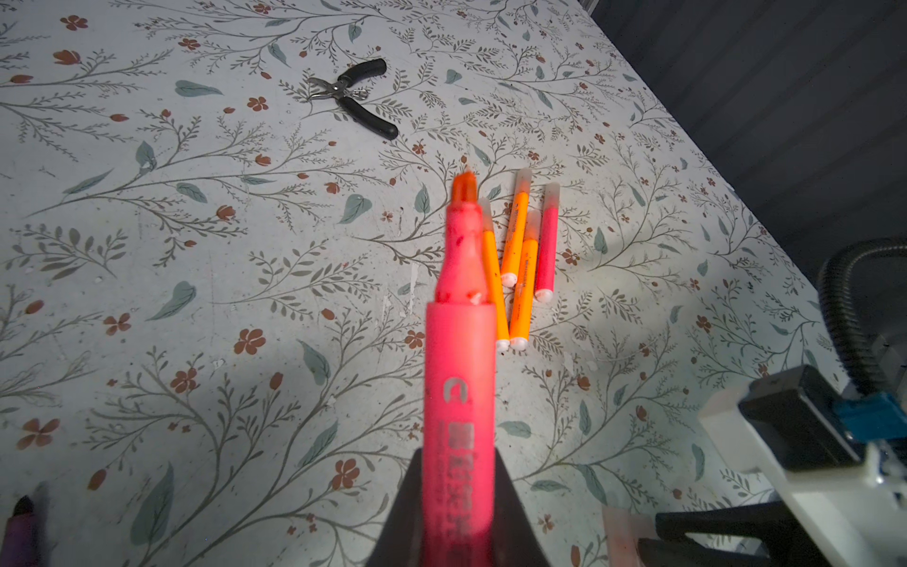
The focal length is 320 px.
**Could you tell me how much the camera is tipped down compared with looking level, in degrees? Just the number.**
58

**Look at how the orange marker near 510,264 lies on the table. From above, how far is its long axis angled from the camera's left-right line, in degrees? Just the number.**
76

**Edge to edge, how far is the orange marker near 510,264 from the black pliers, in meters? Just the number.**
0.124

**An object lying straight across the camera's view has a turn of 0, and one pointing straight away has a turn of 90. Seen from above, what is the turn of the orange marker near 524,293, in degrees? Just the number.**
76

